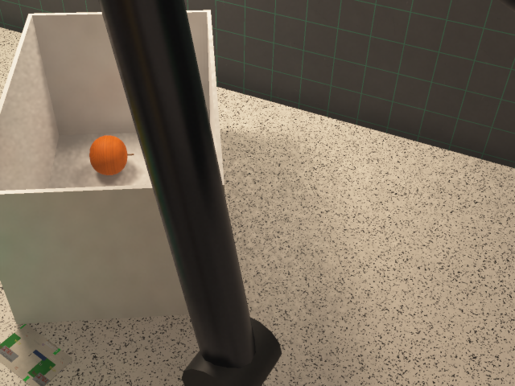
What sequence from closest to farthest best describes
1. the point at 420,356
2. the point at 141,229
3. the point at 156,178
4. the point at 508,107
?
the point at 156,178 < the point at 141,229 < the point at 420,356 < the point at 508,107

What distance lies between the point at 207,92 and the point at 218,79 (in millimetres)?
186

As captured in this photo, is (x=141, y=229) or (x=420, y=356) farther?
(x=420, y=356)

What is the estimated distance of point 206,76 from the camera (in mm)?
1044

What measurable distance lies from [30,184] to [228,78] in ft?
1.514

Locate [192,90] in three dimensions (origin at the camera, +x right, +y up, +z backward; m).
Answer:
(-0.039, 0.062, -0.399)

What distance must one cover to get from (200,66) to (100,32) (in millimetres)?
158

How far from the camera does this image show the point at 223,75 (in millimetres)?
1232

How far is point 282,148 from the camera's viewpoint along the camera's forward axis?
109.2 centimetres

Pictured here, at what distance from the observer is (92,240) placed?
2.418 ft

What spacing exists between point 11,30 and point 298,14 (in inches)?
24.35

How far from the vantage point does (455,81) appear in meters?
1.049

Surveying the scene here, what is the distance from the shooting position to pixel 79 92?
1.043 meters

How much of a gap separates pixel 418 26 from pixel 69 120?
57.0cm

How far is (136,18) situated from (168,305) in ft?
1.727

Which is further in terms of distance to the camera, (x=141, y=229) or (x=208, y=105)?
(x=208, y=105)

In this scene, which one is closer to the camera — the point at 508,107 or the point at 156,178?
the point at 156,178

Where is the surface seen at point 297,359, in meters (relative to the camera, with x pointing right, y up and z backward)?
(0.048, -0.201, -0.799)

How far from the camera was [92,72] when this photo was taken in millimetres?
1021

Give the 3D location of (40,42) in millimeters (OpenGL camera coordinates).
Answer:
(-319, 222, -978)

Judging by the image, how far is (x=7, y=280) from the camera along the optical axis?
0.769 meters

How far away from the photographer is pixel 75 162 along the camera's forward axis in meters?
1.047

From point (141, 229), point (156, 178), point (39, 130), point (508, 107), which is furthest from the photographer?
point (508, 107)
